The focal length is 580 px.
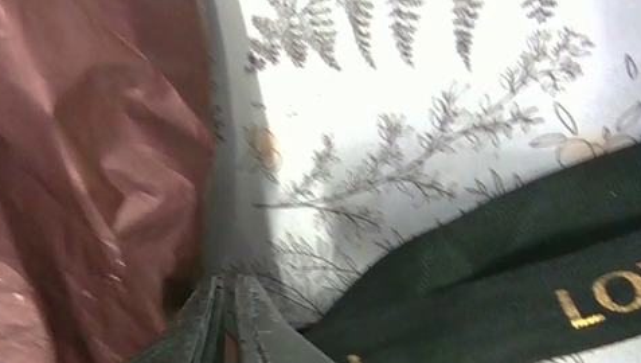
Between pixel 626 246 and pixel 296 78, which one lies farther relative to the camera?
pixel 296 78

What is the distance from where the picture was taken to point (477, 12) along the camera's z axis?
0.182 metres

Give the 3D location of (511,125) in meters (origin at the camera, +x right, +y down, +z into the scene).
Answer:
(0.054, -0.016, 0.179)

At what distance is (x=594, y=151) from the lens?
17.0 centimetres

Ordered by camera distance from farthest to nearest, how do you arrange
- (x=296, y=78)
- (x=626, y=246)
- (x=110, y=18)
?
(x=296, y=78) > (x=110, y=18) > (x=626, y=246)

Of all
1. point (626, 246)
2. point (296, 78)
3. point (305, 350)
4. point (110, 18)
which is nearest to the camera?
point (305, 350)

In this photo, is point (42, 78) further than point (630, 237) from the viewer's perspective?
Yes

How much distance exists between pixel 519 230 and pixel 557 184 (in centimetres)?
1.7

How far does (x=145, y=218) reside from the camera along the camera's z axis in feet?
0.583

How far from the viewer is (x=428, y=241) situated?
7.19 inches

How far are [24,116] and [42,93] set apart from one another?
11mm

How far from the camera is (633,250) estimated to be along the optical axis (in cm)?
15.7

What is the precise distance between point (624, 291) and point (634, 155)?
3.6cm

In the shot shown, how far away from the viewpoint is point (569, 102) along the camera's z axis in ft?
0.563

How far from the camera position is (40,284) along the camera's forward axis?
0.615 feet

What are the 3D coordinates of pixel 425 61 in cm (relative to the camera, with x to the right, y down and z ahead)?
(3.2, -3.7, 19.0)

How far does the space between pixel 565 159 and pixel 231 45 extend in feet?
0.409

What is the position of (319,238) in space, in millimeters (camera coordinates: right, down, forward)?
(-1, 21, 214)

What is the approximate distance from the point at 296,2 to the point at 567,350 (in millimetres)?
141

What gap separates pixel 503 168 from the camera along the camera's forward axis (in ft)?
0.595

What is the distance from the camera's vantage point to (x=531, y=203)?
0.178 metres

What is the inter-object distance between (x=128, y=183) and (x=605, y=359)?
5.84 inches

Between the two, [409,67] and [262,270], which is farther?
[262,270]
